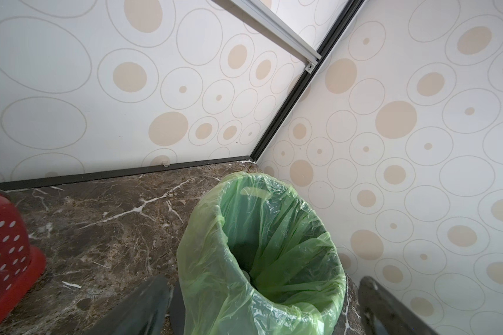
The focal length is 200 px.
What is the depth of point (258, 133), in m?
0.832
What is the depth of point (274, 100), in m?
0.738
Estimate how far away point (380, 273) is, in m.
0.681
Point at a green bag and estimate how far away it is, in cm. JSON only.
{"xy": [254, 229], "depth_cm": 37.0}
